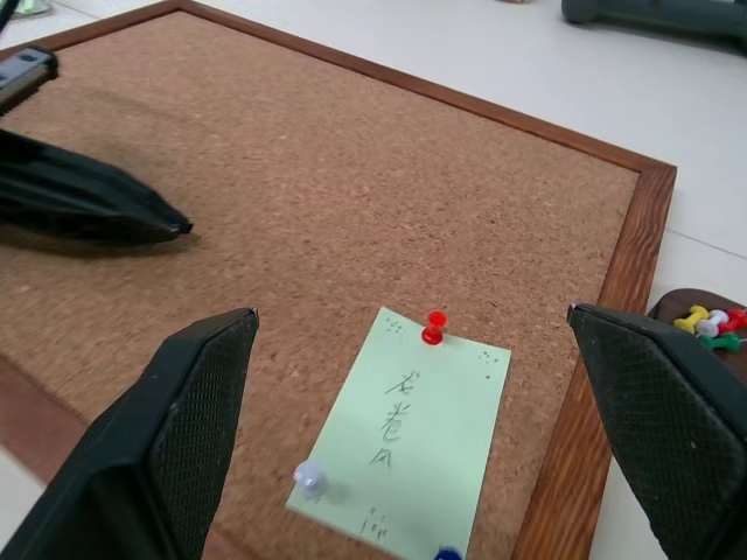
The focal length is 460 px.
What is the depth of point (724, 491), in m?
0.059
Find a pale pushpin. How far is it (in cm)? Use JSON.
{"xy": [309, 477], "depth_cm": 12.9}
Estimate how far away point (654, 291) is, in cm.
21.4
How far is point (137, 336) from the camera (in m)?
0.159
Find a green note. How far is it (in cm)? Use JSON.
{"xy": [403, 443], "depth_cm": 14.1}
